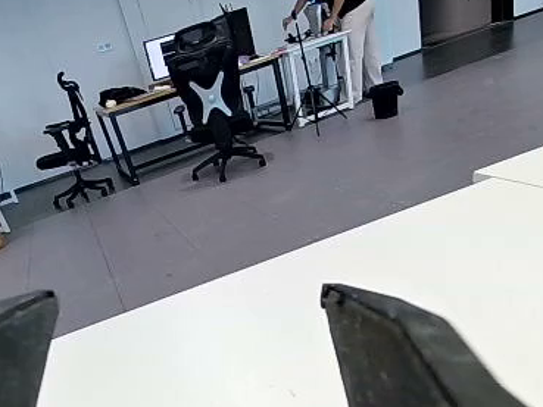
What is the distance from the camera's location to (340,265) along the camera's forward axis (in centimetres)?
43.8

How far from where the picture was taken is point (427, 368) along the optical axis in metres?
0.065

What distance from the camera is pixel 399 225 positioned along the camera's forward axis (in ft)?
1.597

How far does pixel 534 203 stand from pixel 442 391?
0.477 metres

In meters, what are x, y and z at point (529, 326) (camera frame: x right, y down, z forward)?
(0.167, 0.082, 0.315)

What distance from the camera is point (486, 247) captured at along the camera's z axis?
0.419 metres

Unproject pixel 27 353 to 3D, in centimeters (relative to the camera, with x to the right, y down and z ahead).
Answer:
(-4.5, 2.8, 7.5)

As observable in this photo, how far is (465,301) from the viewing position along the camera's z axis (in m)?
0.351

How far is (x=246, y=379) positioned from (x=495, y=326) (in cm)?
17.3

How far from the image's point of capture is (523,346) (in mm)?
300

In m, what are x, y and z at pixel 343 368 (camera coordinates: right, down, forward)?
(0.015, 0.034, 0.091)

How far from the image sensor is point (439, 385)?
0.062 meters

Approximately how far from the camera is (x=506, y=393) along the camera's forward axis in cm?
6.2

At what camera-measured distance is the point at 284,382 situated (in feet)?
1.010

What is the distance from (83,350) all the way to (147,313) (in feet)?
0.228

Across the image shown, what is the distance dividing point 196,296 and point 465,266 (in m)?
0.238
